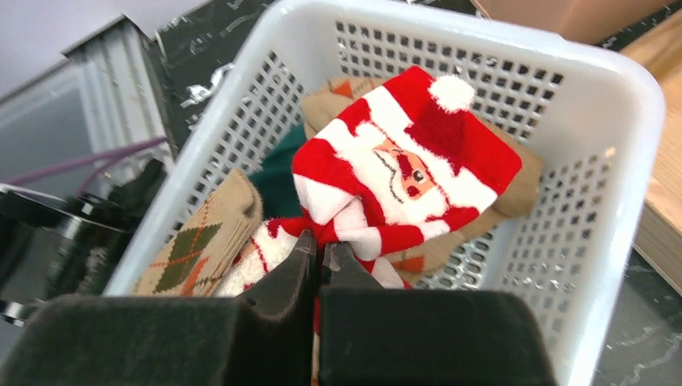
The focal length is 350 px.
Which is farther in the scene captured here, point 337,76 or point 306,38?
point 337,76

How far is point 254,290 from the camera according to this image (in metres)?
0.083

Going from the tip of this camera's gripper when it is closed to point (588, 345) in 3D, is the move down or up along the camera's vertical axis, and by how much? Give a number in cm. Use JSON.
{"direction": "down", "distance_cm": 5.2}

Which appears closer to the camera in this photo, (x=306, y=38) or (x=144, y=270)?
(x=144, y=270)

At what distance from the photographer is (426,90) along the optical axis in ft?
0.539

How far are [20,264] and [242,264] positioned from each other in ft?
0.521

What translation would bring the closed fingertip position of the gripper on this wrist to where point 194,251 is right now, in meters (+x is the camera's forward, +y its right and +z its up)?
(0.029, -0.068, -0.010)

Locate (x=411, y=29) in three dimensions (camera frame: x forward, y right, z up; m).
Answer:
(0.238, 0.048, 0.115)

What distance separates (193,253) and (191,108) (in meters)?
0.261

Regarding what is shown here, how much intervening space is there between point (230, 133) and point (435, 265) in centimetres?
18.2

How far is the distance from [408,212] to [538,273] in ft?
0.415

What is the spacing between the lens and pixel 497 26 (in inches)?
8.62

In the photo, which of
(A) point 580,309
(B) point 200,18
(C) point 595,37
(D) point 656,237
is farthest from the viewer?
(B) point 200,18

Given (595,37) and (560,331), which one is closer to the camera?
(560,331)

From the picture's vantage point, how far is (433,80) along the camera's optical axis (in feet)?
0.542

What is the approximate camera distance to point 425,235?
0.453 ft

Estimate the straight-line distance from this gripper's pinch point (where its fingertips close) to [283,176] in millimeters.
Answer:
117

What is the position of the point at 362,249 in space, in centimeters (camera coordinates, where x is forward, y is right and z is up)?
(12.6, 0.7, -1.9)

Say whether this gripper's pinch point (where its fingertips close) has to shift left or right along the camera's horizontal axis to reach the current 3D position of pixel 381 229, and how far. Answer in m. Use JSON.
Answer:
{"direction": "right", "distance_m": 0.023}

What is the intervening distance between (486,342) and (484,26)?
9.37 inches

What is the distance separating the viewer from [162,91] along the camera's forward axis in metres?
0.407

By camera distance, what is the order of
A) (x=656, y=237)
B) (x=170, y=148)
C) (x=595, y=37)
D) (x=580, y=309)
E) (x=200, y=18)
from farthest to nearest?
(x=200, y=18)
(x=170, y=148)
(x=595, y=37)
(x=656, y=237)
(x=580, y=309)

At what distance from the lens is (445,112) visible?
0.526ft

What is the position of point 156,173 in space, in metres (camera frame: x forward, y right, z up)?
(0.325, -0.173, 0.022)

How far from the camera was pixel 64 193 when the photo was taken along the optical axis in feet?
1.276

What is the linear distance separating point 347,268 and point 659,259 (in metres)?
0.270

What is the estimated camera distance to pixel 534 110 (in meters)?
0.245
